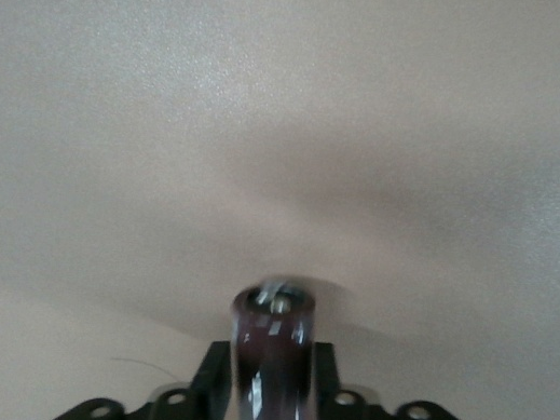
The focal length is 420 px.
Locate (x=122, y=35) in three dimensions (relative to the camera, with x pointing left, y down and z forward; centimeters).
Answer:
(6.0, -6.7, 16.3)

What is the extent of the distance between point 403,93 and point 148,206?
0.364 feet

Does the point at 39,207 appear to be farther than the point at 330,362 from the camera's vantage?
Yes

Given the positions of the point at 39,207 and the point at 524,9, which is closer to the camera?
the point at 524,9

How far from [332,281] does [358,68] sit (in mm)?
84

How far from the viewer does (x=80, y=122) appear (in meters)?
0.173

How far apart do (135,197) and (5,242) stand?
0.066m

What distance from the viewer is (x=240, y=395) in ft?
0.487

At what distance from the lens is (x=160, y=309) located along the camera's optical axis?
0.610 ft

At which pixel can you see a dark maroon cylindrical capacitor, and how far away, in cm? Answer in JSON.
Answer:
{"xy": [272, 360], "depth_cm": 14.1}

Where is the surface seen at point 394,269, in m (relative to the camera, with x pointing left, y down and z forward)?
(-0.047, 0.024, 0.168)

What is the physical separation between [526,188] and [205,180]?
0.125 m

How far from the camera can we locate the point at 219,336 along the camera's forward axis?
0.606 feet

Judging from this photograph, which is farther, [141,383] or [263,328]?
[141,383]

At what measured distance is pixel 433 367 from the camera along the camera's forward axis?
17.5cm

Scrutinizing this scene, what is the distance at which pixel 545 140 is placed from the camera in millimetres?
151

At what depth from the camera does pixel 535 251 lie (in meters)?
0.160

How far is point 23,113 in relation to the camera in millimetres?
175
